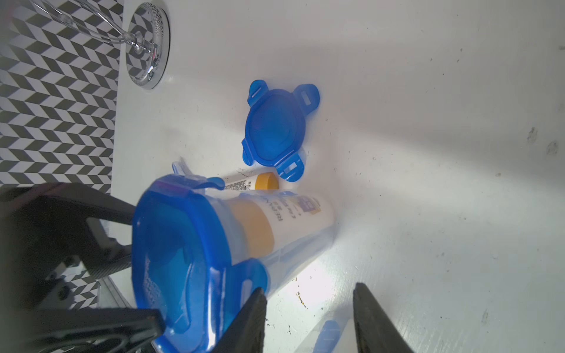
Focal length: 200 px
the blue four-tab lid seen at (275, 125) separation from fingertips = 0.183 meters.
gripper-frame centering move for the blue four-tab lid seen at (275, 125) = Left: 0.028 meters and up: 0.042 meters.
